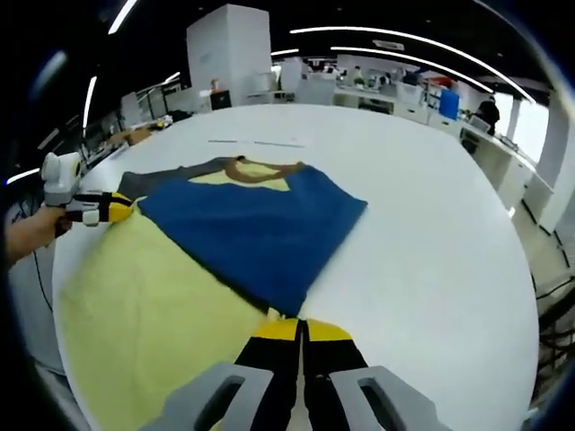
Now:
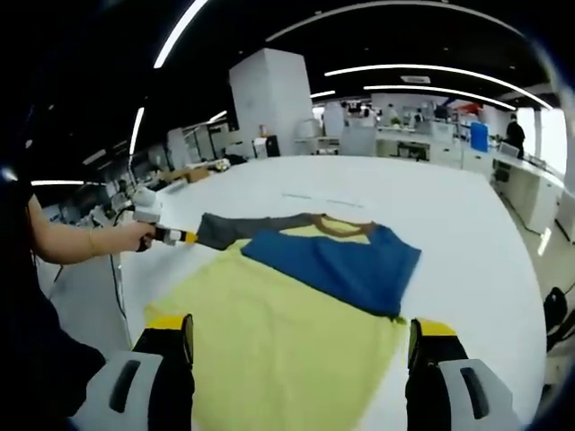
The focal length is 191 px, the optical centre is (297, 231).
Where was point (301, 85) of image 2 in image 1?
[262, 41]
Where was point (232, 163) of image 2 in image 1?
[175, 120]
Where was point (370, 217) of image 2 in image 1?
[299, 159]
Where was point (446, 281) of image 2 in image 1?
[408, 250]
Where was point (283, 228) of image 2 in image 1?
[191, 177]
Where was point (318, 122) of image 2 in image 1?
[274, 76]
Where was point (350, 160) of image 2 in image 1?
[300, 106]
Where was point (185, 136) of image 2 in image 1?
[139, 101]
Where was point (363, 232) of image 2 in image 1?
[283, 175]
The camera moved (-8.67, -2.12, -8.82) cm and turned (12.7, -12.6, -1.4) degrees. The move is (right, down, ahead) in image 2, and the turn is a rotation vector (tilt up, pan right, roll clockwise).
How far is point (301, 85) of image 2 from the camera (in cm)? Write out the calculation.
Match in image 1: (262, 41)
Lens distortion: too large to triangulate
Estimated depth ≈ 264.9 cm
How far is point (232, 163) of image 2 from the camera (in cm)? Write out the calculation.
Match in image 1: (175, 120)
Lens distortion: too large to triangulate
Estimated depth ≈ 144.1 cm
